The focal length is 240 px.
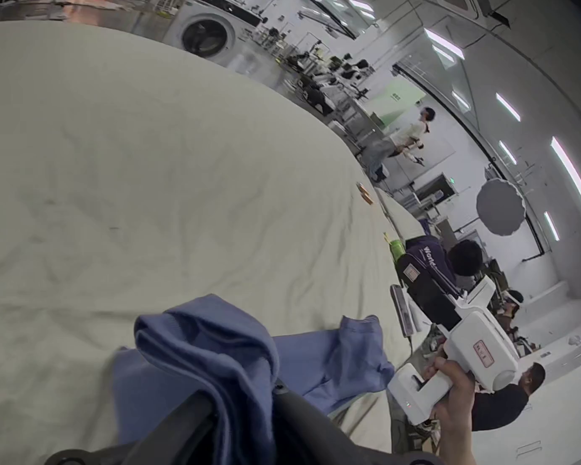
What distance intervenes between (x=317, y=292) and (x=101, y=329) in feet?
1.130

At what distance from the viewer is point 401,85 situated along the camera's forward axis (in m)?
4.734

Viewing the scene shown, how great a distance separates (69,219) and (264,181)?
0.366 metres

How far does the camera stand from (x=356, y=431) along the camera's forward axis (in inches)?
15.47

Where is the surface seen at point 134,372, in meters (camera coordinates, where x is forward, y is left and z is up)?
(0.158, 0.140, -0.126)

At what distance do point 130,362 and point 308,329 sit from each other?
0.881 feet

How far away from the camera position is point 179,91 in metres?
0.476

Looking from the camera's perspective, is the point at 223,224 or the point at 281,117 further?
the point at 281,117

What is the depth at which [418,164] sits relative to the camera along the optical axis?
14.963 ft

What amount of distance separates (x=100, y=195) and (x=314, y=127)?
3.343ft

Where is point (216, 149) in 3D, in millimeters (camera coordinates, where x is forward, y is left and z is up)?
(437, 138, 167)

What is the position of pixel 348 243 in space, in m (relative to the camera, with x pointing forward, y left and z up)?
(0.616, -0.152, -0.025)

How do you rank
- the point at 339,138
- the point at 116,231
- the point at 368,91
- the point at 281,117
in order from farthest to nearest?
the point at 368,91, the point at 339,138, the point at 281,117, the point at 116,231

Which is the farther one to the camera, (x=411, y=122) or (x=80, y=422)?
(x=411, y=122)

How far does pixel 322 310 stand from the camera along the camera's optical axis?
1.333ft

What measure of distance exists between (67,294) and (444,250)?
1.539 meters

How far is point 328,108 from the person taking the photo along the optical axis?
4.688 m

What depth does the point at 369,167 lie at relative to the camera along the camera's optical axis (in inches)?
165.77

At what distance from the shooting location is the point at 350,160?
1199mm

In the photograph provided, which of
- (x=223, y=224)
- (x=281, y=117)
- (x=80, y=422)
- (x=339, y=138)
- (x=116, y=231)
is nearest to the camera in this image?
(x=80, y=422)

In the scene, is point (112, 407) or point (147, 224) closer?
point (112, 407)

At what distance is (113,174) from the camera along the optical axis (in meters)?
0.252

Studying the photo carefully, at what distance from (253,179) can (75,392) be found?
1.454ft
